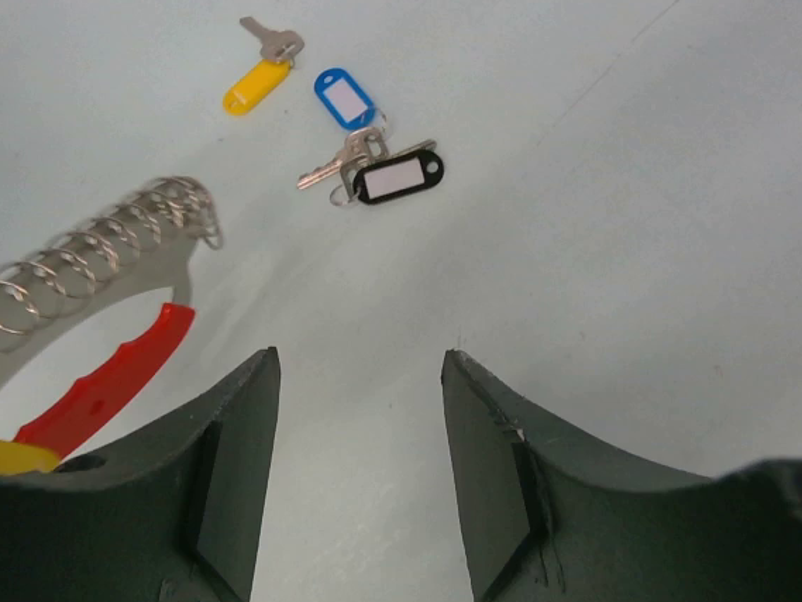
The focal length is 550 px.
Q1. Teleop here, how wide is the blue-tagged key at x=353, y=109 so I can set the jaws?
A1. 21 mm

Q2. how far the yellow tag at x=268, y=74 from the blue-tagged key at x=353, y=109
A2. 63 mm

